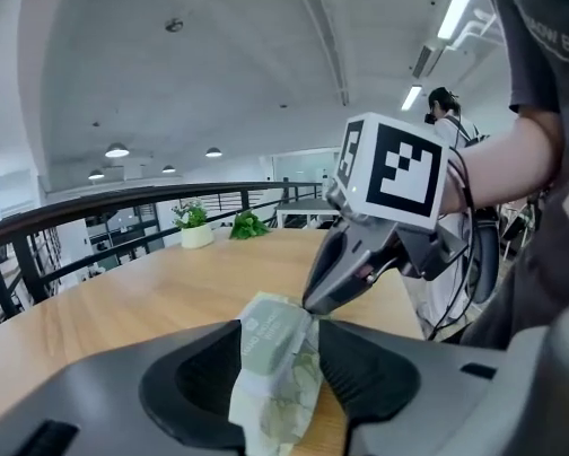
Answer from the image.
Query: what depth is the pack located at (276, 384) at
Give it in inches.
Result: 3.7 inches
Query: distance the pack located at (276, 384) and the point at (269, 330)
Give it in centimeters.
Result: 5.1 centimeters
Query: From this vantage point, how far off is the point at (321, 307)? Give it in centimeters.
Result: 16.4 centimeters
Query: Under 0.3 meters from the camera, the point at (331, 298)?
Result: Yes
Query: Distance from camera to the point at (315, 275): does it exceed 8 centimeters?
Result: Yes
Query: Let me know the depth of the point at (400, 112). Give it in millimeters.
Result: 3651 millimeters
